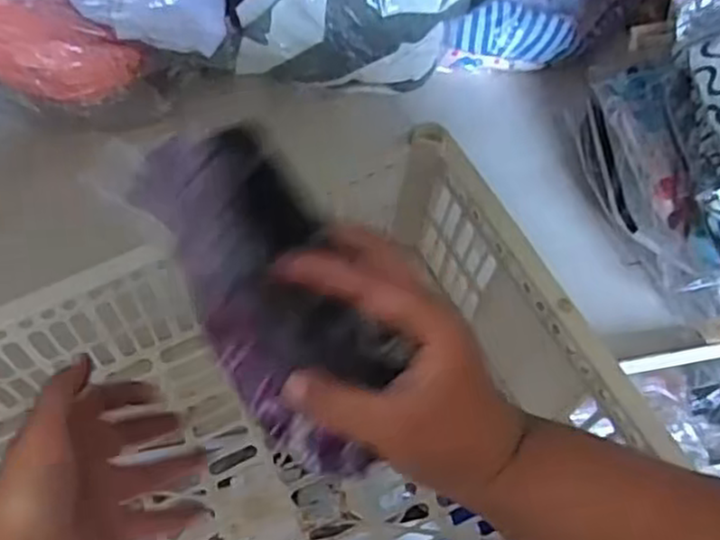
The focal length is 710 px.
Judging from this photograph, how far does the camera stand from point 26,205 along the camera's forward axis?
649 millimetres

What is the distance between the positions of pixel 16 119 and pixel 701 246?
646 mm

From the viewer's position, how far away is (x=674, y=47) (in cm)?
64.2

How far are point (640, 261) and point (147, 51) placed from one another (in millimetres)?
492

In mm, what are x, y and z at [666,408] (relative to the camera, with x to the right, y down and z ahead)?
(391, 184, 974)

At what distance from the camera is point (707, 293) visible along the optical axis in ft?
1.935

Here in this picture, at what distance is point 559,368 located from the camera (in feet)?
1.489

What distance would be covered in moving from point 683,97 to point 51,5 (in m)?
0.542

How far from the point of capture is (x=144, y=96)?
27.56 inches

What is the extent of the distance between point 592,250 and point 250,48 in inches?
14.56

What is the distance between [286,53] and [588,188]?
12.18 inches

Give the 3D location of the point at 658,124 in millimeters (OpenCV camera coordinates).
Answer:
(240, -118, 630)

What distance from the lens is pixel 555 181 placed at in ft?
2.367

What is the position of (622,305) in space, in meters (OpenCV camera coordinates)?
(0.223, 0.033, 0.650)

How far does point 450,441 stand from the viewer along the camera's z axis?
310mm

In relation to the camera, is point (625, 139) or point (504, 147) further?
point (504, 147)

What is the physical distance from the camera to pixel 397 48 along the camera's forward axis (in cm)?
67.7

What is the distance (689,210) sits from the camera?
58.7 cm

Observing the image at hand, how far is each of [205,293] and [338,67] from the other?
1.392 ft
